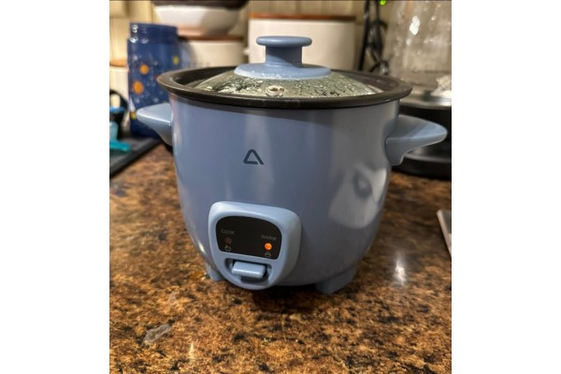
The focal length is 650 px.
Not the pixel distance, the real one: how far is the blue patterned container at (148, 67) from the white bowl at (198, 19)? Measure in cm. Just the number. 9
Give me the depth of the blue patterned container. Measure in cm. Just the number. 83
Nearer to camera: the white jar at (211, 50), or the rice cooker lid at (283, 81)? rice cooker lid
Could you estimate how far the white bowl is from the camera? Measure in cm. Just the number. 85
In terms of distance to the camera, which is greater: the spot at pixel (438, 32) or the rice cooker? spot at pixel (438, 32)
